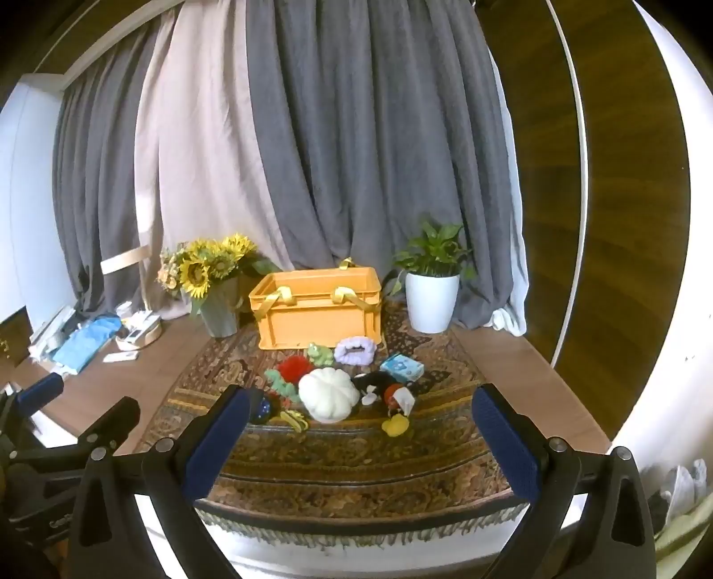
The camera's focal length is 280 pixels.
**Is the horizontal gap from the sunflower vase at (218,307) to the right edge bigger than half the image width?
[1] no [2] yes**
2

**In a left-right mirrored copy of the photo, which side of the white potted plant at (431,301) is the red pompom at (295,368) on, left or right?
[1] right [2] left**
1

